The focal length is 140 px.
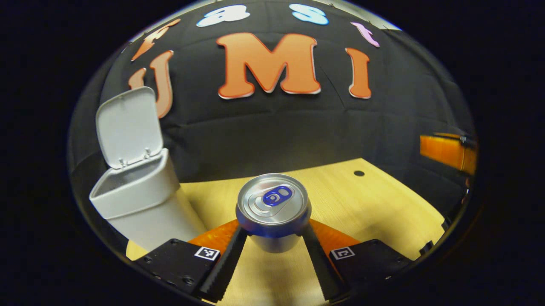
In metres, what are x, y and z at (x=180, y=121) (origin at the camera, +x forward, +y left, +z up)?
(0.405, 0.337, 0.141)

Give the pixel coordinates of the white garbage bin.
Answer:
(140, 199)

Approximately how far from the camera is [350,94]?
15.49 inches

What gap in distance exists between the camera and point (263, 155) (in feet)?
1.82

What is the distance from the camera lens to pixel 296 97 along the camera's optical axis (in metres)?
0.44

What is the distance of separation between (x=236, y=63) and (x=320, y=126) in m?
0.41

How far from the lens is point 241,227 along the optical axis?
11.1 cm

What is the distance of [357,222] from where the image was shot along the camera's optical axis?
26.9 centimetres

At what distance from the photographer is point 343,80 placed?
1.220 feet

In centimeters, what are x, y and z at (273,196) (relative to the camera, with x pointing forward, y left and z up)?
(10.1, -0.1, -3.6)

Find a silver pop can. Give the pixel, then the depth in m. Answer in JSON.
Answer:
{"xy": [273, 210], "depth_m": 0.093}

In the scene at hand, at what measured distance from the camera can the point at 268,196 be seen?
10.0 cm

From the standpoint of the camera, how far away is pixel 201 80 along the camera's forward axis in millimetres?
353

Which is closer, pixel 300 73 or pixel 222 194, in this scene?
pixel 300 73

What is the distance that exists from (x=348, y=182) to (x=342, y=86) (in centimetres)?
39.5

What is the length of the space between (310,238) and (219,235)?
0.08 meters

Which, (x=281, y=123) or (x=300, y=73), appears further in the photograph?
(x=281, y=123)

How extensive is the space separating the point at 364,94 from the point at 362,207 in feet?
1.50

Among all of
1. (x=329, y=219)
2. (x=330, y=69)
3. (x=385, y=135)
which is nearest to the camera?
(x=329, y=219)

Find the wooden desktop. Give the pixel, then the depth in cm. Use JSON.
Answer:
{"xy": [366, 204], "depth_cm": 31.9}
